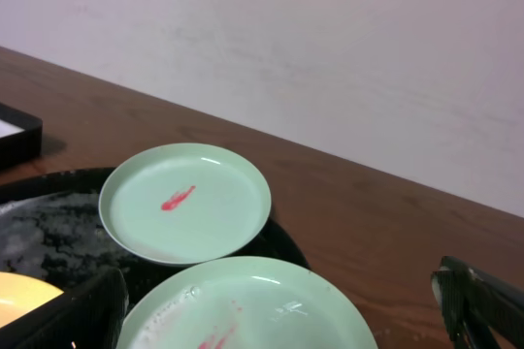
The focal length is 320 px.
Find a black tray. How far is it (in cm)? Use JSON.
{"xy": [36, 236], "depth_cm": 30.0}
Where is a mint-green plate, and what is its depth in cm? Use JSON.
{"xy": [184, 195], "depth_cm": 37.5}
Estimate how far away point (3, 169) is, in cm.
37.1
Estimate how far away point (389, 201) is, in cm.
51.8
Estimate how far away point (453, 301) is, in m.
0.087
